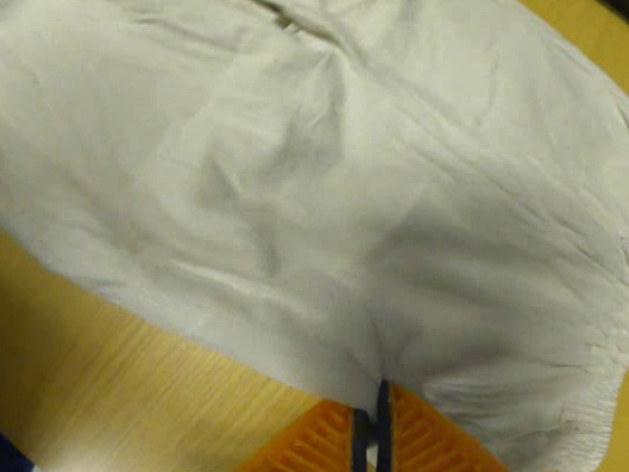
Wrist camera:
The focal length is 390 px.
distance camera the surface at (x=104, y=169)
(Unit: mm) 184
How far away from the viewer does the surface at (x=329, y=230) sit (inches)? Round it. 7
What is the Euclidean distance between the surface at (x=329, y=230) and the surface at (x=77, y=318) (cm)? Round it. 15
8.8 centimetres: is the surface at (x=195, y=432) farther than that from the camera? yes
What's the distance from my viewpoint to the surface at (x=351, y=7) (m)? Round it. 0.22
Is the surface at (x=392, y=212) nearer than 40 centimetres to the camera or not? yes
